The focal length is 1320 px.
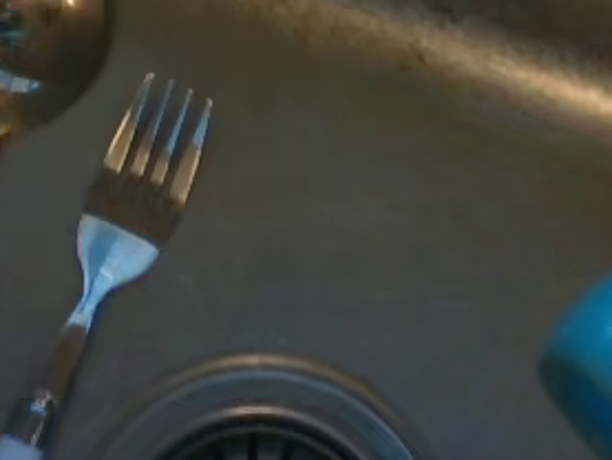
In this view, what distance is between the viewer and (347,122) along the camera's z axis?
392 millimetres

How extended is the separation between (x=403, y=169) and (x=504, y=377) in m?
0.067

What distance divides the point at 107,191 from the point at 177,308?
40 mm

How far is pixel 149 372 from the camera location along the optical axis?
37.9cm

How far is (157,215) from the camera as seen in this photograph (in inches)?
15.19

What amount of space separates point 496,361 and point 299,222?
0.070 meters

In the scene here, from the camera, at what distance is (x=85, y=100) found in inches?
15.37

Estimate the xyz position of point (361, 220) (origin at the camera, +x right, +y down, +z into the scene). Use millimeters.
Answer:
(16, -3, 387)

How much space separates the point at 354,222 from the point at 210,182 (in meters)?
0.044

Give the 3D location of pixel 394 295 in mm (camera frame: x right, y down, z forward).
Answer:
(26, 19, 384)

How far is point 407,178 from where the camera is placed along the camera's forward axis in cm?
39.0

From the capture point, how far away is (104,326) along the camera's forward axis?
0.380 meters

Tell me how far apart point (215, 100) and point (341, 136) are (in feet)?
0.127

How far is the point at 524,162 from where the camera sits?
0.392m

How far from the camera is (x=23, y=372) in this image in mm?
378

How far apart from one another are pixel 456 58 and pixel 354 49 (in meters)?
0.031

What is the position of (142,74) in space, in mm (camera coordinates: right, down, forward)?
(-49, -46, 392)

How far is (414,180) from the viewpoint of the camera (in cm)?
39.0
